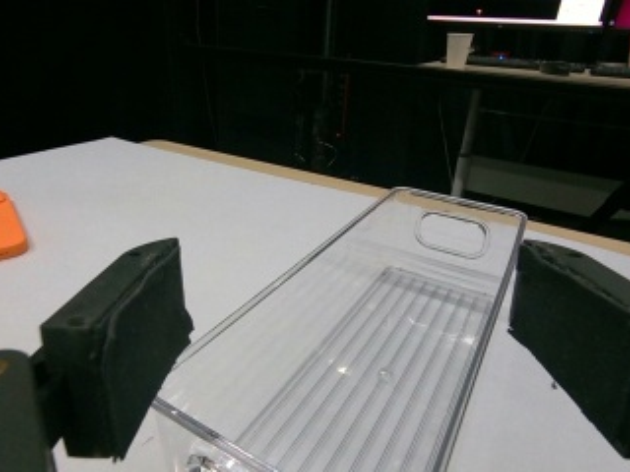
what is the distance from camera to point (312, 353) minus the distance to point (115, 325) around 20.3 centimeters
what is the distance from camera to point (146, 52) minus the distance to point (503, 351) around 111.4 centimeters
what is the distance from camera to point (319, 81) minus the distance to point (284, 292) around 187.6 centimeters
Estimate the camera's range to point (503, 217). around 31.1 centimeters
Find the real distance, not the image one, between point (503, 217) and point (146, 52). around 141.4 centimeters
